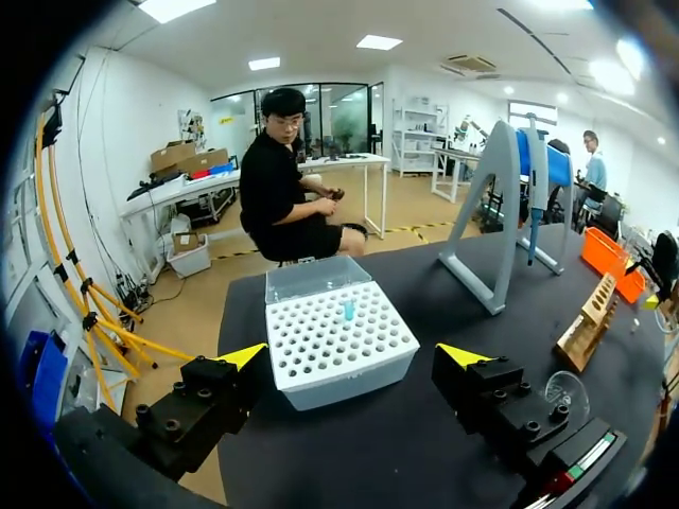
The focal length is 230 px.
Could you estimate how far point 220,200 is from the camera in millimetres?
2627

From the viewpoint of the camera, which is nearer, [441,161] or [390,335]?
[390,335]

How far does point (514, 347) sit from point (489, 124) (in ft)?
20.822

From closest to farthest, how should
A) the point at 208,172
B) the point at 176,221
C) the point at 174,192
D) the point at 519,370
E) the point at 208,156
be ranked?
the point at 519,370, the point at 174,192, the point at 208,172, the point at 176,221, the point at 208,156

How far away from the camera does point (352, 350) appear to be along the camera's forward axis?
18.4 cm

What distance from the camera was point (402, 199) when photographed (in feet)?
9.902

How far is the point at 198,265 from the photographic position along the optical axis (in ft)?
5.342

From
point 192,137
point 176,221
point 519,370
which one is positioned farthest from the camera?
point 192,137

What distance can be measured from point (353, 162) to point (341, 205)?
1306mm

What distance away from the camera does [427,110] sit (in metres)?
3.763

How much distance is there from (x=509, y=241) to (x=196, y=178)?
1.957 meters

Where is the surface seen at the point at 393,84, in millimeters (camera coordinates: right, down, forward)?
(849, -3657, 3394)

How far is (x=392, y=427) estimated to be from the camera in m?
0.176

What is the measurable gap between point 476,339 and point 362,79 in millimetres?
6102

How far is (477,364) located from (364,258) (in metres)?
0.356

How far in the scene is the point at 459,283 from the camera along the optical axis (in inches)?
14.02

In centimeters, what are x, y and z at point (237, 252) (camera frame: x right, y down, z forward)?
(-106.0, -11.7, 191.2)

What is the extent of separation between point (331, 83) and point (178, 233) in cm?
508.1

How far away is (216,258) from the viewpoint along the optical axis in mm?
1839

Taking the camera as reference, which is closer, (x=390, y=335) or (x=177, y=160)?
(x=390, y=335)

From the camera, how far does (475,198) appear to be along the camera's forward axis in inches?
11.86

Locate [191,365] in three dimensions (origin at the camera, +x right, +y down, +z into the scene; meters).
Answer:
(-0.062, 0.039, 0.065)

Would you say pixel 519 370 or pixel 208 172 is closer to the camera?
pixel 519 370
